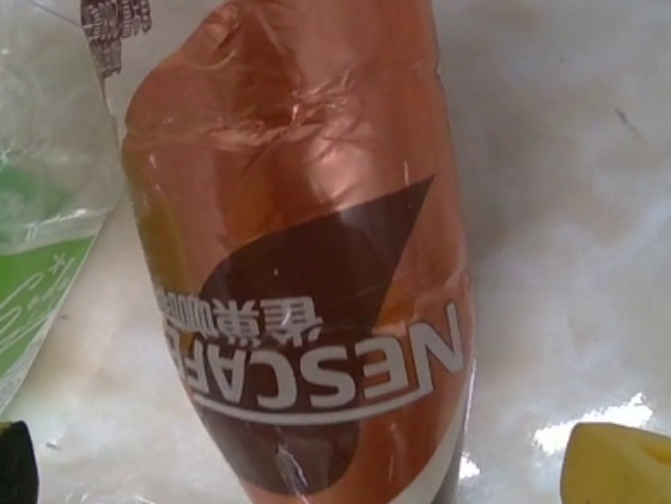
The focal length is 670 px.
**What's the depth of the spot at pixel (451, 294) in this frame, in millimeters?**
104 millimeters from the camera.

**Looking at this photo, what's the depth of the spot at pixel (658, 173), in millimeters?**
Close to 146 millimeters.

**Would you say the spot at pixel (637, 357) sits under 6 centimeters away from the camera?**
nope

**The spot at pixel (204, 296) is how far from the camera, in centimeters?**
About 9.8 centimeters.

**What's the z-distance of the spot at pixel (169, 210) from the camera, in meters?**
The depth is 0.097 meters.

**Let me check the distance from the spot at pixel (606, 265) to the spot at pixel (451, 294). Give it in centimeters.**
roughly 6.2 centimeters

